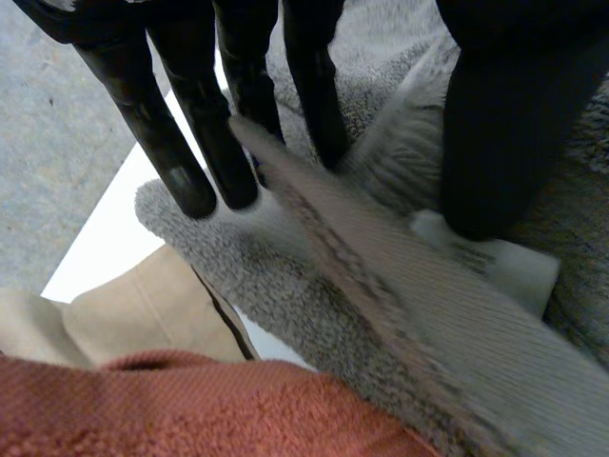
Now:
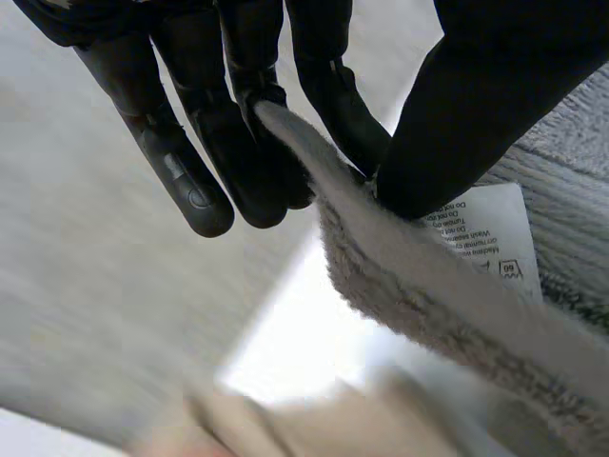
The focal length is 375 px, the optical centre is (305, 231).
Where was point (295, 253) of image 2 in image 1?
[124, 149]
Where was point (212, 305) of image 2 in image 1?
[21, 209]
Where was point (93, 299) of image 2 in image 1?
out of view
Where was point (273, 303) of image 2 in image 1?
[101, 205]
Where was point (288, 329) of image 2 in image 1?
[114, 230]
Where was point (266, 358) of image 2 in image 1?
[91, 263]
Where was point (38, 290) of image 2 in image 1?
out of view
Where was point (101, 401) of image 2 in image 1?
out of view
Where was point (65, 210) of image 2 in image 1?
out of view
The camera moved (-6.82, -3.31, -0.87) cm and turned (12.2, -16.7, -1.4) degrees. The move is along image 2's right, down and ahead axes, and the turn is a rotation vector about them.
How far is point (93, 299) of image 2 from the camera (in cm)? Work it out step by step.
Same point in image 1: out of view, so can't triangulate
Estimated depth ≈ 47.4 cm
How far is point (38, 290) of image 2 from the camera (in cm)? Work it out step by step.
Same point in image 1: out of view, so can't triangulate
Estimated depth ≈ 45.2 cm
